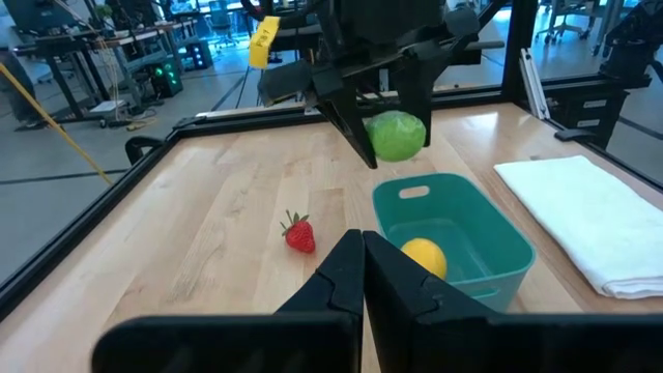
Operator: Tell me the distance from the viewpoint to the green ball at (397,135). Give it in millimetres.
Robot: around 264mm
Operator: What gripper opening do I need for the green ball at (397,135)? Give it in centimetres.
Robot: around 4.5cm
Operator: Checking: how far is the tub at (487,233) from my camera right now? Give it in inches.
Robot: around 12.2in
